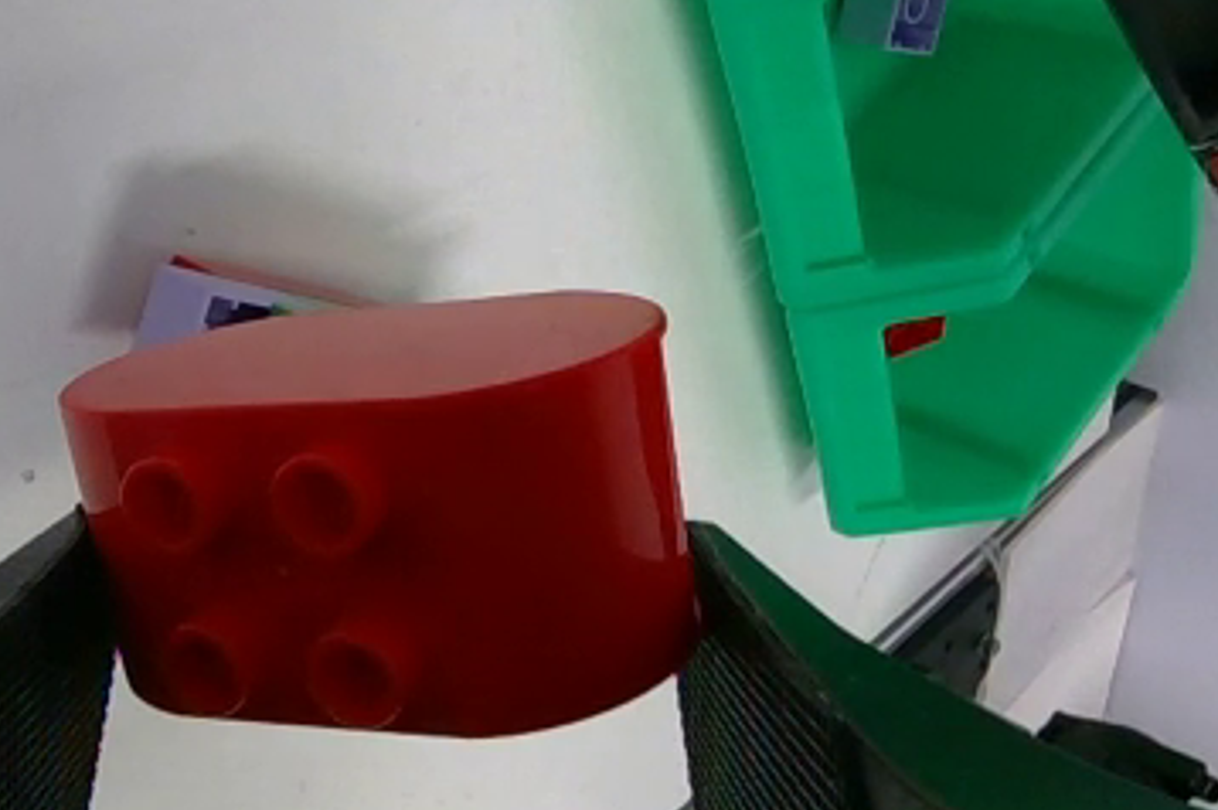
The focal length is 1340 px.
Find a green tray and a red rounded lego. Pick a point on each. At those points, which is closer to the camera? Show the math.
Green tray: pixel (995, 185), depth ≈ 42.3 cm
Red rounded lego: pixel (399, 522), depth ≈ 11.5 cm
Compare the depths: 11.5 < 42.3
Answer: red rounded lego
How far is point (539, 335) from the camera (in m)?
0.135
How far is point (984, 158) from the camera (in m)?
0.434
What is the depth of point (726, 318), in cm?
45.5
